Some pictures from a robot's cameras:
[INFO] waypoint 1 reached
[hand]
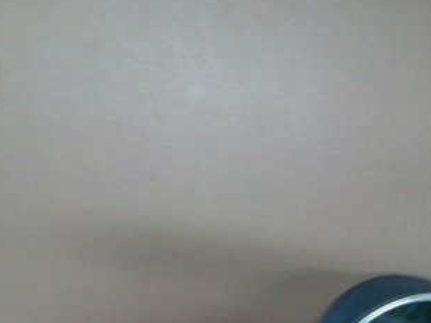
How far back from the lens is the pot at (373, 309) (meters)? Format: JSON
{"value_m": 0.404}

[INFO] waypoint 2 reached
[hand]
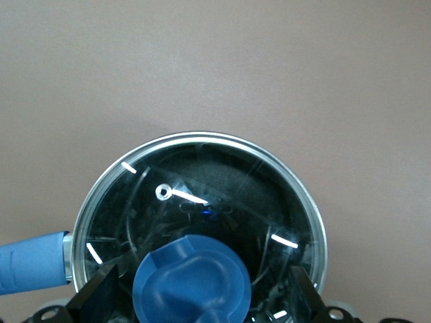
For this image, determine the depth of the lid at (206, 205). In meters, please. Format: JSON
{"value_m": 0.194}

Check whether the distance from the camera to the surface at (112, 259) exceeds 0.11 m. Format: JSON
{"value": true}

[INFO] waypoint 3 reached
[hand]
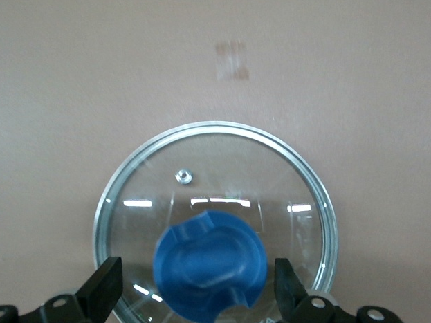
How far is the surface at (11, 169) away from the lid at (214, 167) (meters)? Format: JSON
{"value_m": 0.151}

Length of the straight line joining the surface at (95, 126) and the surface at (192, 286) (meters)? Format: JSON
{"value_m": 0.132}

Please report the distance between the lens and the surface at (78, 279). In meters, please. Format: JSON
{"value_m": 0.195}

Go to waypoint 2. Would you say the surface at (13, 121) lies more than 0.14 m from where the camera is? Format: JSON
{"value": true}

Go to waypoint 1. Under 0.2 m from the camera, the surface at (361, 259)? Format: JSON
{"value": false}

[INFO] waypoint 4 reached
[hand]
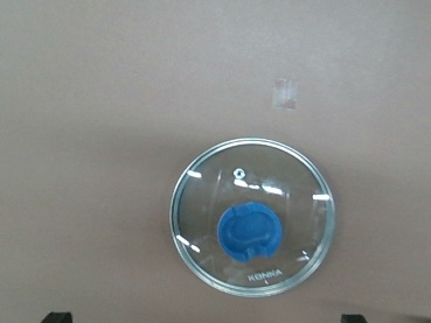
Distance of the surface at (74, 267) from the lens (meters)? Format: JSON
{"value_m": 0.507}

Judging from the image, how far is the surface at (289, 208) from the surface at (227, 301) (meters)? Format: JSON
{"value_m": 0.125}

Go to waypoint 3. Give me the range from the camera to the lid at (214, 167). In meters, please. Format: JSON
{"value_m": 0.194}

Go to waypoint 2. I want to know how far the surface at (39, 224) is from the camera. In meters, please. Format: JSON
{"value_m": 0.281}

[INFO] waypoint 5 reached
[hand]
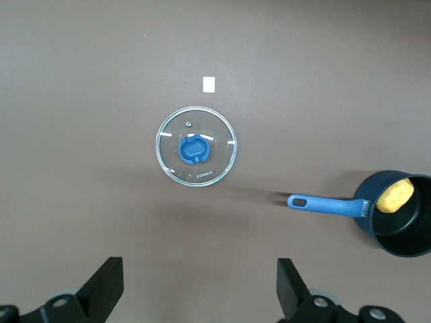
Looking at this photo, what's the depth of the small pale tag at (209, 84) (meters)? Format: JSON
{"value_m": 0.539}

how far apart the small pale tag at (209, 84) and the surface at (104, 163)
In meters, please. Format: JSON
{"value_m": 0.280}

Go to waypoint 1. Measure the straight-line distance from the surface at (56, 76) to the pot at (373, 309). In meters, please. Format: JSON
{"value_m": 0.329}

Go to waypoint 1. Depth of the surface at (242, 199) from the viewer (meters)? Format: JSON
{"value_m": 0.485}

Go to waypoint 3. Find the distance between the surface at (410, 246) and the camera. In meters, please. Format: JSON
{"value_m": 0.189}

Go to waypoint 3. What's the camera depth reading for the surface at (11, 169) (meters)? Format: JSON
{"value_m": 0.198}

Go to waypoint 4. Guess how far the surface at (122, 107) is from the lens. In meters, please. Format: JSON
{"value_m": 0.473}

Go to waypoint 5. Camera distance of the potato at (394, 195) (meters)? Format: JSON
{"value_m": 0.527}

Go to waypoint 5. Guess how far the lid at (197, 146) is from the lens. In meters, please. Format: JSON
{"value_m": 0.517}

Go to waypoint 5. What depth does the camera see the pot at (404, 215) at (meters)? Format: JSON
{"value_m": 0.578}

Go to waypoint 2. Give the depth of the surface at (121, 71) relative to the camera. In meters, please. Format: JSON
{"value_m": 0.274}

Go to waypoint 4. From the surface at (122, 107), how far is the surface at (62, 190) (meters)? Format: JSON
{"value_m": 0.112}

